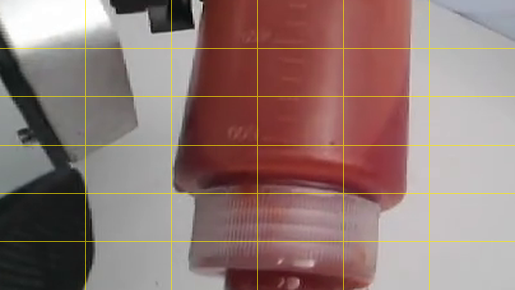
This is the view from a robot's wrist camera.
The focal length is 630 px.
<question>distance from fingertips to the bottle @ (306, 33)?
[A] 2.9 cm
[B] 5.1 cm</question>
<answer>B</answer>
